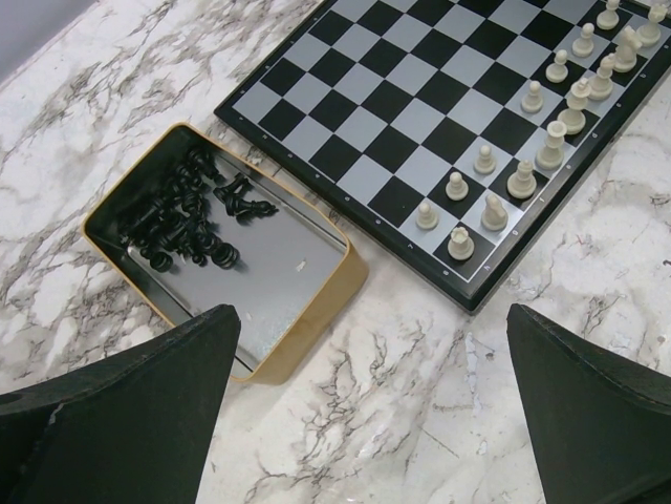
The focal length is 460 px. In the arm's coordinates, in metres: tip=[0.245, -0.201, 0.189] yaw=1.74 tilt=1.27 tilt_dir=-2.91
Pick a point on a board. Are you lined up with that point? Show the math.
Board: at (387, 89)
Where the gripper would land if it went straight down: (426, 381)
Offset right in the image ≈ -0.022 m
Offset up in the image ≈ 0.228 m
Image right, in the arm's axes = (cos(yaw), sin(yaw)) = (cos(1.74), sin(1.74)) = (-0.168, 0.986)
Image up, in the arm's axes = (-sin(yaw), cos(yaw)) = (-0.986, -0.168)
Move = offset right × image right + offset up × image up = -0.022 × (-0.168, 0.986) + 0.228 × (-0.986, -0.168) = (-0.221, -0.060) m
Goal = tip + move = (0.245, -0.201) + (-0.221, -0.060) = (0.024, -0.261) m
Distance to move = √((-0.221)² + (-0.060)²) = 0.229 m
Lined up (within 0.02 m)? 0.229 ≥ 0.02, so no
